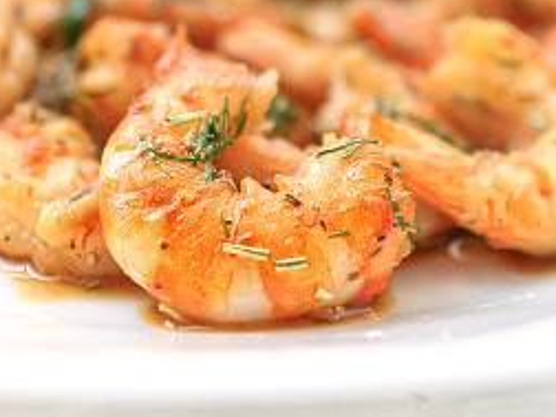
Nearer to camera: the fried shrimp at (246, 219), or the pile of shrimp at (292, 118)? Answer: the fried shrimp
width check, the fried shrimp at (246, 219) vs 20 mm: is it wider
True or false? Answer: true
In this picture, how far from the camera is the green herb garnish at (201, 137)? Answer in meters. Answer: around 0.273 m
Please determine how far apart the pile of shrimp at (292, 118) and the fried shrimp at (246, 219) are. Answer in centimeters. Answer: around 4.4 cm
